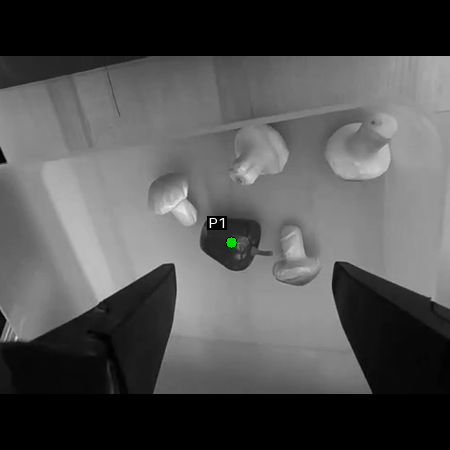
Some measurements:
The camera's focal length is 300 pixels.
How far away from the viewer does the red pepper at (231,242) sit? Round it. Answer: Roughly 18 centimeters.
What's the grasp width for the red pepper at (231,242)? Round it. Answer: Roughly 4 centimeters.
